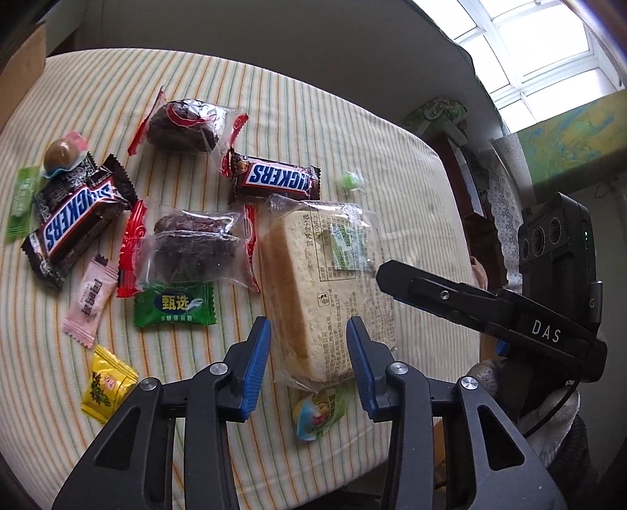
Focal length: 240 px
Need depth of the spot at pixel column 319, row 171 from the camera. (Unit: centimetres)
18.3 cm, roughly.
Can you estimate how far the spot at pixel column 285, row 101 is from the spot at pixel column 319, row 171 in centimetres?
It's about 9.0 cm.
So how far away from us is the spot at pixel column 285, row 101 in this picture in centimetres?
The spot at pixel column 285, row 101 sits about 19.6 cm away.
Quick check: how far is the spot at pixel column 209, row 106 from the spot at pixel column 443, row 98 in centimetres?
That's roughly 84.7 cm.
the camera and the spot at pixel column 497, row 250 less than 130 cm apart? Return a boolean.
True
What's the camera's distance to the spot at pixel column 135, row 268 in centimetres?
It's 9.8 cm away.
